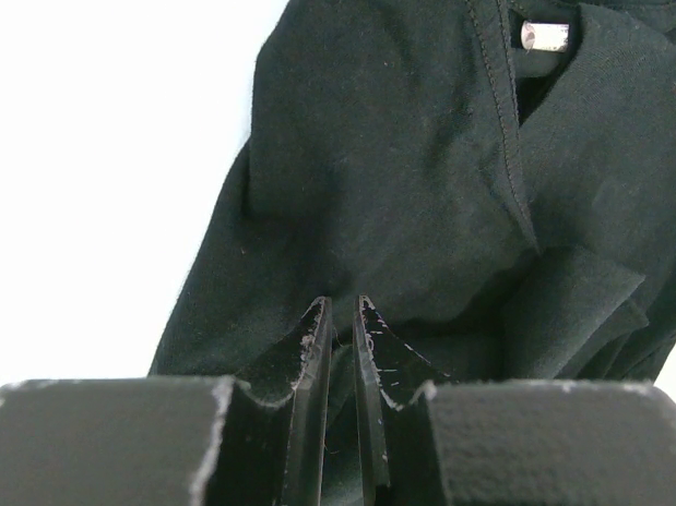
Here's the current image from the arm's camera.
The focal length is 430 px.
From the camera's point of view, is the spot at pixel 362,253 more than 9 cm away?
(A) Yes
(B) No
A
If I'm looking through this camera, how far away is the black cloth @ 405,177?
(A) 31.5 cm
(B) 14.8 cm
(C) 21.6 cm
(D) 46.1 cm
B
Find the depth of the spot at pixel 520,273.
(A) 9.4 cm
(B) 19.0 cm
B
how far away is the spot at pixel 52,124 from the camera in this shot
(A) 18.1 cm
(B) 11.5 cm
B
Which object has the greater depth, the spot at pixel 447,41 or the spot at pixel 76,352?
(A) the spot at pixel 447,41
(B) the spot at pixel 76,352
B
